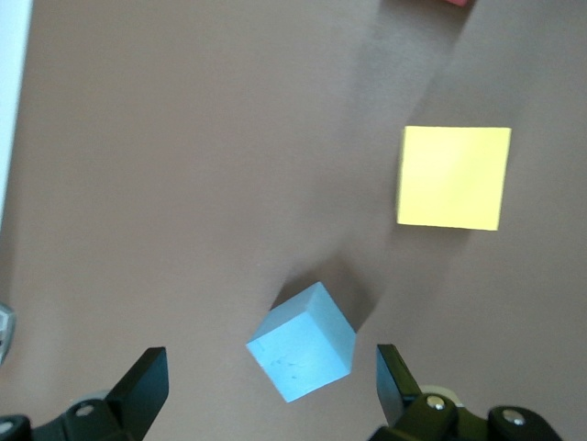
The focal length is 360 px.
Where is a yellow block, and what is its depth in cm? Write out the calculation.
Pixel: (453, 165)
Opposite edges: (400, 171), (503, 179)
Size in the image = sqrt((503 - 400)**2 + (179 - 171)**2) = 103 px
True size ~ 6.1 cm
Distance from the camera = focal length * true size / size in the image = 360 * 6.1 / 103 = 21.3 cm
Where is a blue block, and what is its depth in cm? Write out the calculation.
Pixel: (303, 344)
Opposite edges: (265, 372), (345, 318)
Size in the image = sqrt((345 - 265)**2 + (372 - 318)**2) = 97 px
True size ~ 8.1 cm
Distance from the camera = focal length * true size / size in the image = 360 * 8.1 / 97 = 30.1 cm
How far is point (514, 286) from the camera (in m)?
0.28
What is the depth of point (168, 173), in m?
0.33
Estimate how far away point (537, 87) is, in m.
0.25
